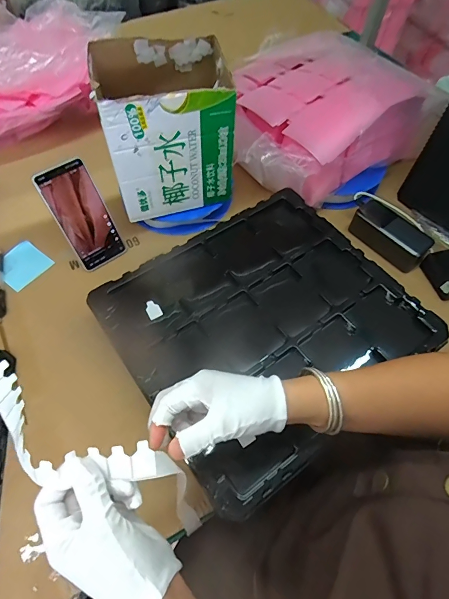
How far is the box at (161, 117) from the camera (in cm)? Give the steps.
Edge pixels: (138, 37), (138, 222)
Actual size parallel to the image plane ~ 29.4 cm
Size in pixels = 222 - 37 = 185 px
Focal length ~ 370 px
Depth = focal length * actual size / size in pixels = 370 * 29.4 / 185 = 58.8 cm
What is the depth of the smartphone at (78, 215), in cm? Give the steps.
Edge pixels: (55, 166), (109, 261)
Actual size parallel to the image plane ~ 17.3 cm
Size in pixels = sqrt((109 - 55)**2 + (261 - 166)**2) = 109 px
Depth = focal length * actual size / size in pixels = 370 * 17.3 / 109 = 58.7 cm
